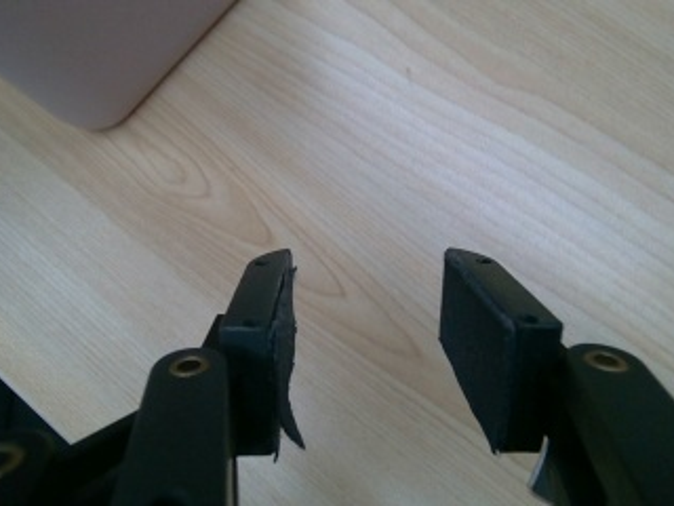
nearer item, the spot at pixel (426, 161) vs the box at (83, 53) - the box at (83, 53)
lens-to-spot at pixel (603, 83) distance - 211 mm
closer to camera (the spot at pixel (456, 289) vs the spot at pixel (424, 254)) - the spot at pixel (456, 289)
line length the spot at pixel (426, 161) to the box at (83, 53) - 146 mm
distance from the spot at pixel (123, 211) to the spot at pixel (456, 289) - 166 mm
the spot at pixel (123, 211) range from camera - 208 mm
